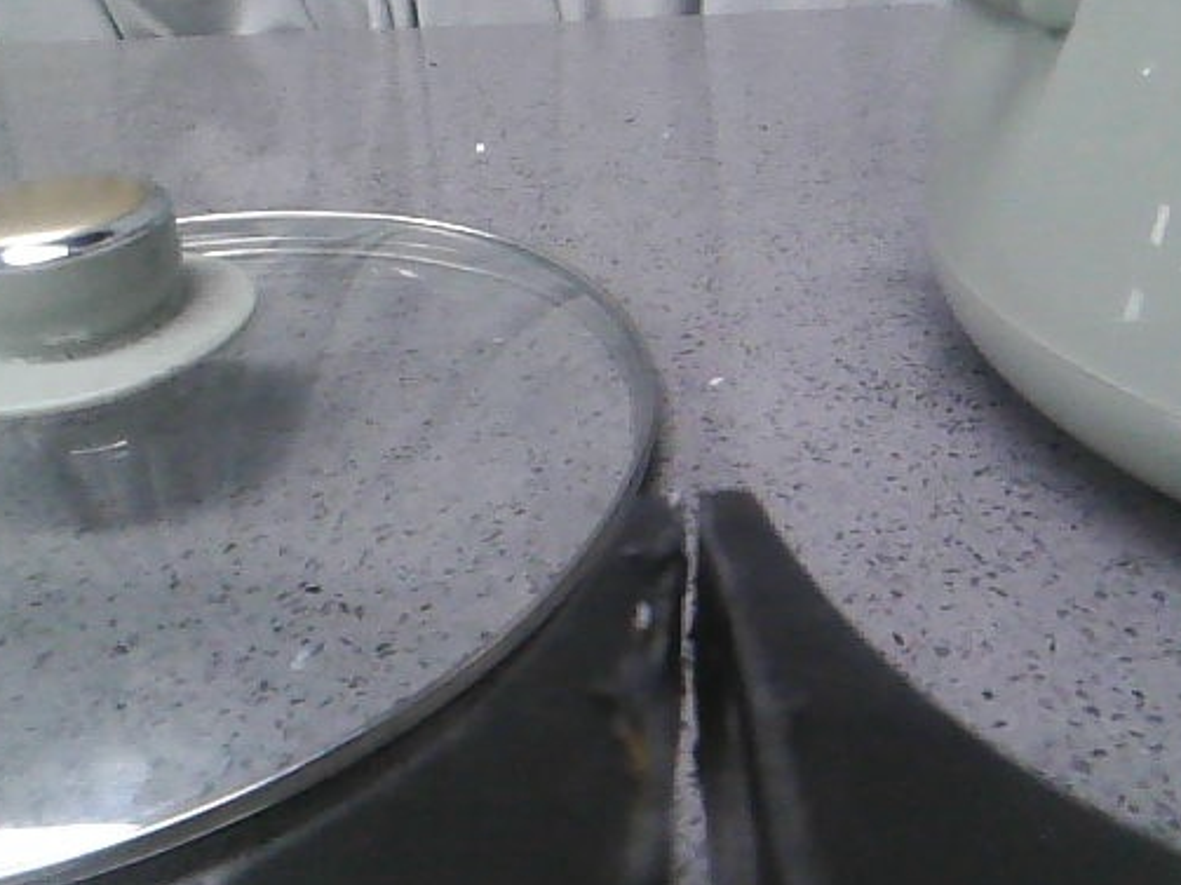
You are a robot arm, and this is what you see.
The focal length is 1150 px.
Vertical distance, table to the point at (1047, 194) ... 6.8 cm.
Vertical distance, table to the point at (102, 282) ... 5.4 cm.
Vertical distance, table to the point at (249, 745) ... 0.0 cm.
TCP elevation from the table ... 6.9 cm.
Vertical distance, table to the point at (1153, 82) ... 9.4 cm.
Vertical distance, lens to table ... 15.2 cm.
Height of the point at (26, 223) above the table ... 6.5 cm.
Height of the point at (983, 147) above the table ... 7.0 cm.
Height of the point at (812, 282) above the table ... 0.0 cm.
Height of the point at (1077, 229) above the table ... 6.5 cm.
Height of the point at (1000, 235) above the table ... 5.5 cm.
